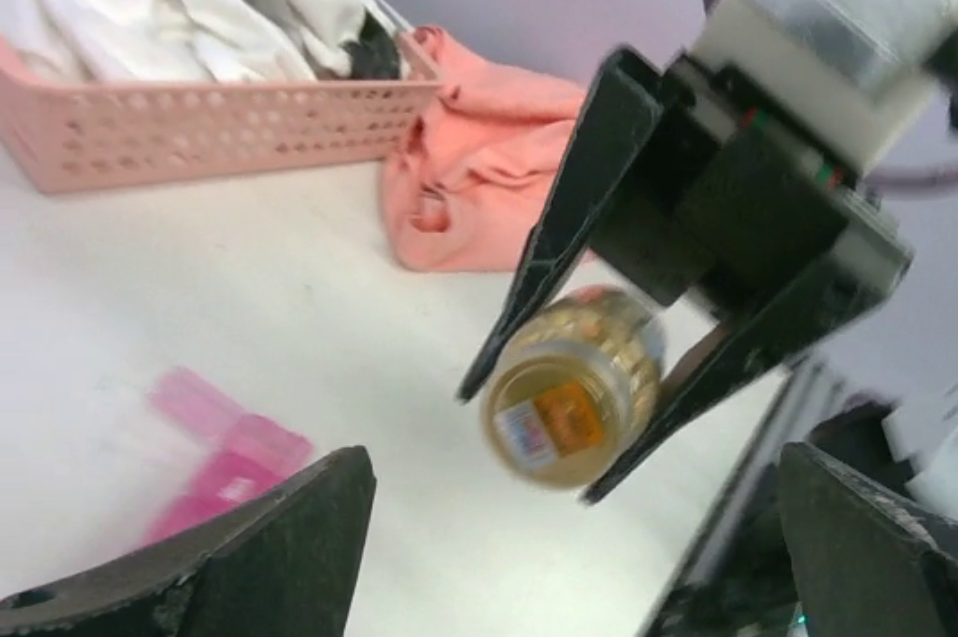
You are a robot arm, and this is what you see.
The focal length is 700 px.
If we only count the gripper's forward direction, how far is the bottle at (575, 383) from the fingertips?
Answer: Around 3.2 centimetres forward.
